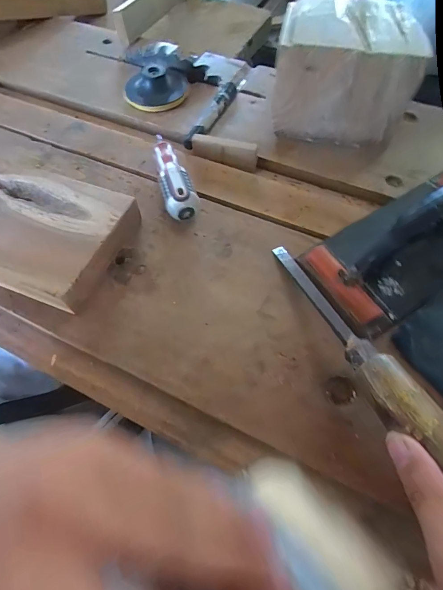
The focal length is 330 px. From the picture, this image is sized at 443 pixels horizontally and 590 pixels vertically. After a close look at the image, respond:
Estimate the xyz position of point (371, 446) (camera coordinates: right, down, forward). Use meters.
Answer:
(0.113, 0.115, 0.260)

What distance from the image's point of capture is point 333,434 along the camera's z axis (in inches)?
10.41

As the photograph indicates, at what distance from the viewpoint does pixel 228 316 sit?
30.5 centimetres

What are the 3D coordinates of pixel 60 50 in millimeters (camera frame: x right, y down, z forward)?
(-266, -403, 522)

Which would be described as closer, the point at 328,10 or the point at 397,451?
the point at 397,451

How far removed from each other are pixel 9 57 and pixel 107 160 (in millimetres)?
311

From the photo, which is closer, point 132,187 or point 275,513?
point 275,513

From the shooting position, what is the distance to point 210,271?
0.33 metres

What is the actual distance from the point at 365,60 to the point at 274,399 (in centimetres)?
34.4

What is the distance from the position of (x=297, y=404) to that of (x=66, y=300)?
0.21m

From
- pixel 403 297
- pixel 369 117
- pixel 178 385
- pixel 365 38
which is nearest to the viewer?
pixel 178 385

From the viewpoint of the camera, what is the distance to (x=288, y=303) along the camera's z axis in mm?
313

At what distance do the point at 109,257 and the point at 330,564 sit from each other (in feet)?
0.92

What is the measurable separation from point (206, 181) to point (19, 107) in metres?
0.31

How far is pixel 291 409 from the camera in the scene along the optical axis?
271 mm

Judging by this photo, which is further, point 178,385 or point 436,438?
point 178,385

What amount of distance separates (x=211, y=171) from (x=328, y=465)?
0.32m

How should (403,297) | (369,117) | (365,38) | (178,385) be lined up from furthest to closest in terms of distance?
(369,117) > (365,38) > (403,297) > (178,385)

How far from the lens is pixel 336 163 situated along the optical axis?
0.40 meters

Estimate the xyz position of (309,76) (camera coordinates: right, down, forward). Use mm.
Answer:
(95, -237, 350)

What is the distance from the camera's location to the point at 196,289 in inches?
12.53

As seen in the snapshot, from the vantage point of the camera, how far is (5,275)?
0.935 ft

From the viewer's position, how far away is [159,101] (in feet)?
1.42
